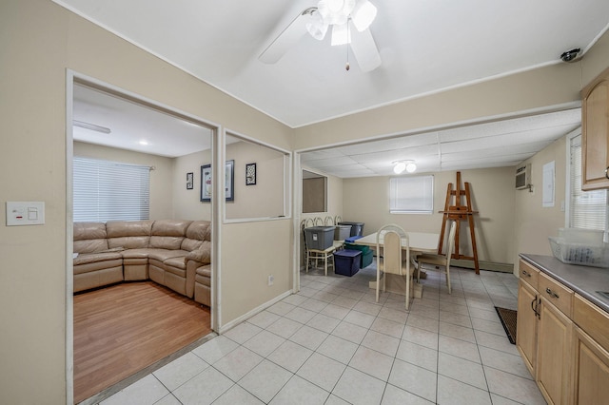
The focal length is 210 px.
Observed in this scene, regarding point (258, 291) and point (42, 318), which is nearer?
point (42, 318)

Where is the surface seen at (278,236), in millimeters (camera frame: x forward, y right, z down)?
(2805, -347, 449)

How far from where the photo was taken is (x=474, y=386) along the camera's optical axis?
4.88 ft

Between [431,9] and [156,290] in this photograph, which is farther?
[156,290]

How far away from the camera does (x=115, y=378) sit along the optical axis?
155 centimetres

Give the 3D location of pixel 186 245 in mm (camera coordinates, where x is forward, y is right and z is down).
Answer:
(3834, -2133, 786)

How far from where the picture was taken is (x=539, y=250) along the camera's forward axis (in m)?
2.92

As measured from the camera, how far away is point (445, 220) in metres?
4.59

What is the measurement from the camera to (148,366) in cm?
167

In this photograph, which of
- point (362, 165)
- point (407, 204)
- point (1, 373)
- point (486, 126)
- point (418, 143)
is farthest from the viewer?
point (407, 204)

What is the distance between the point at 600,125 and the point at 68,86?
326cm

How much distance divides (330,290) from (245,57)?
10.0ft

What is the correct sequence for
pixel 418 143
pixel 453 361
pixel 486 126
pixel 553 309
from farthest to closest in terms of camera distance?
1. pixel 418 143
2. pixel 486 126
3. pixel 453 361
4. pixel 553 309

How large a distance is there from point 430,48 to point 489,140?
1.96m

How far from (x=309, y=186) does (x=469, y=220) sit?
350cm

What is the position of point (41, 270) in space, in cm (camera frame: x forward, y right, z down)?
(118, -147, 38)

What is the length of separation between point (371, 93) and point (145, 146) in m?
4.16

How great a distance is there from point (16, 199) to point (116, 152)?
3.73 metres

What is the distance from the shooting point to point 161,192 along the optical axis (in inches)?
184

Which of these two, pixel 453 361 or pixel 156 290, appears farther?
pixel 156 290

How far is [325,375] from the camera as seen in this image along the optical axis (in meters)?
1.59

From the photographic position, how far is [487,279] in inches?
148

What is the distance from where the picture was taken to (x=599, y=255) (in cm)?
142
